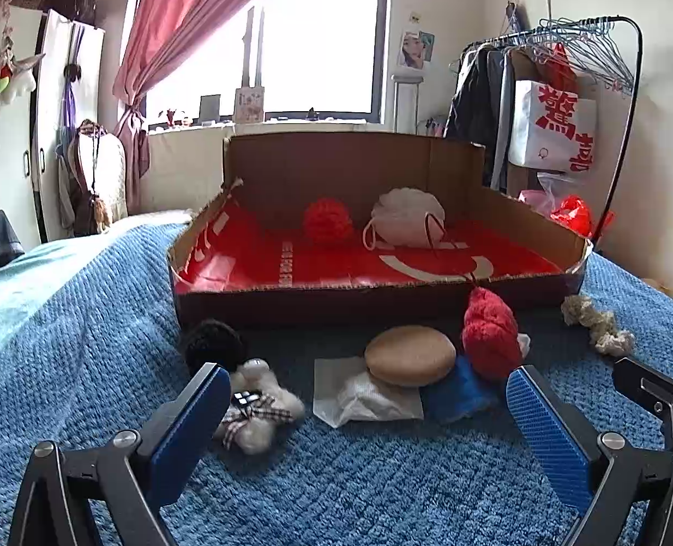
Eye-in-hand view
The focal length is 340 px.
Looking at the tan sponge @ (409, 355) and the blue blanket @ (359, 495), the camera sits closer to the blue blanket.
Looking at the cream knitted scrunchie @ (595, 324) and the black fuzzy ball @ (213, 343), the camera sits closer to the black fuzzy ball.
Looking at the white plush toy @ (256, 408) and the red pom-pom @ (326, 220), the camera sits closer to the white plush toy.
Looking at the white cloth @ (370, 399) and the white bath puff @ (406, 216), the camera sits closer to the white cloth.
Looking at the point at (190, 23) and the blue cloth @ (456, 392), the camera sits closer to the blue cloth @ (456, 392).
